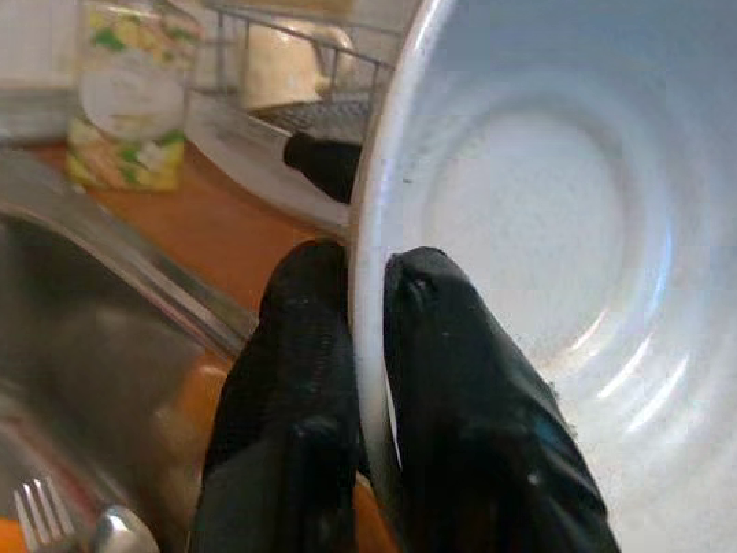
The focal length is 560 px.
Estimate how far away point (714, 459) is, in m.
0.139
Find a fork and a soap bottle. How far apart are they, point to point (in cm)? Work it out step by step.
Fork: at (45, 522), depth ~ 30.2 cm
Soap bottle: at (140, 40), depth ~ 34.1 cm
Difference across the image ~ 28.0 cm
Depth difference = 34.1 - 30.2 = 3.9 cm
Distance = sqrt(difference across the image**2 + depth difference**2) = sqrt(28.0**2 + 3.9**2) = 28.3 cm
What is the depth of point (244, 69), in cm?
49.2
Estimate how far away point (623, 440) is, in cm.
14.1
